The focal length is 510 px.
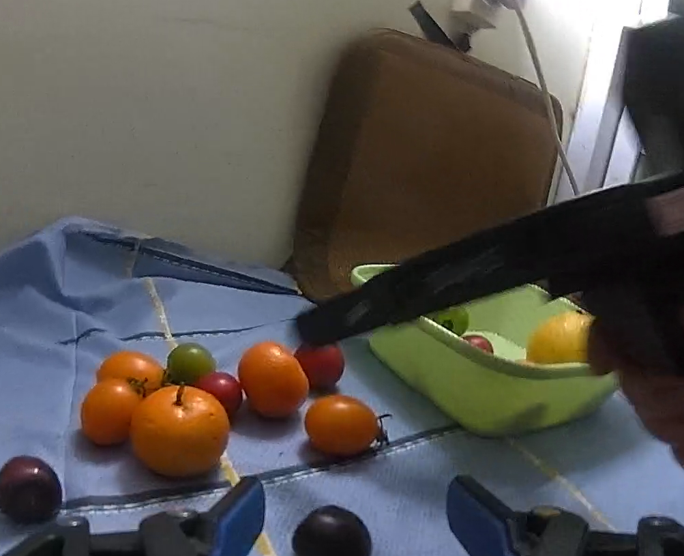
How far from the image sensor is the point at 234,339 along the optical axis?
1.079ft

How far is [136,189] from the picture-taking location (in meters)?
0.41

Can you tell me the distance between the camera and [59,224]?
1.194ft

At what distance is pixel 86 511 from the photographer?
0.524 ft

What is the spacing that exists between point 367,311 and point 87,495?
13.1 cm

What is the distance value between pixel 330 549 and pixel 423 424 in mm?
133

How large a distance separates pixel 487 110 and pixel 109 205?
40.5 cm

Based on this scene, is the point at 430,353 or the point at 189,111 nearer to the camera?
the point at 430,353

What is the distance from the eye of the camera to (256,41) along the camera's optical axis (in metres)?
0.41

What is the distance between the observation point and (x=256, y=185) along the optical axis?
0.46m

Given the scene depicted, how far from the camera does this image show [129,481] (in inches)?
7.13

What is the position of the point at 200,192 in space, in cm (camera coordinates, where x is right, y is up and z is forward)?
(-12.5, 7.9, 43.8)

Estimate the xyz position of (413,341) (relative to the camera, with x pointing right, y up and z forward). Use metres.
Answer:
(0.041, -0.036, 0.287)

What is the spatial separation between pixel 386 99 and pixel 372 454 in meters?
0.35

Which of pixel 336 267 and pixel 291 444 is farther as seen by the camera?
pixel 336 267

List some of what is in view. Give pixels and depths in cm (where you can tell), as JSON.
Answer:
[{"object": "brown cushion", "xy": [426, 153], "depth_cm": 52.0}, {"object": "dark plum", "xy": [331, 542], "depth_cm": 14.3}, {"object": "green basket", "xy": [477, 372], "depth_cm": 24.4}, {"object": "blue cloth", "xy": [10, 338], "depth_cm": 26.6}, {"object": "white cable", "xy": [549, 108]}]

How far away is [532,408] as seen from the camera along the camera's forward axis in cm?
25.2
